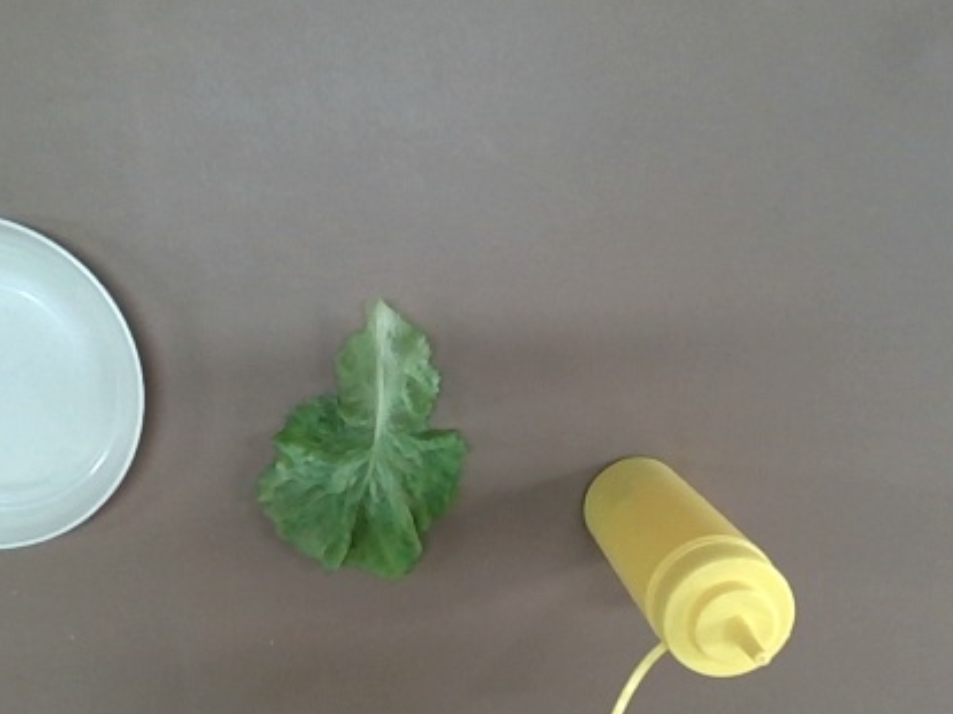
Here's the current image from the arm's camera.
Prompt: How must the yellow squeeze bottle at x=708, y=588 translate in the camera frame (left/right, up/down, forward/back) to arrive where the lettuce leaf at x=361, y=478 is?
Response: left by 0.16 meters, up by 0.05 meters, forward by 0.14 meters

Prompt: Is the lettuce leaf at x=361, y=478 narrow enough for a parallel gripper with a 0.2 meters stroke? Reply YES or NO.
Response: YES

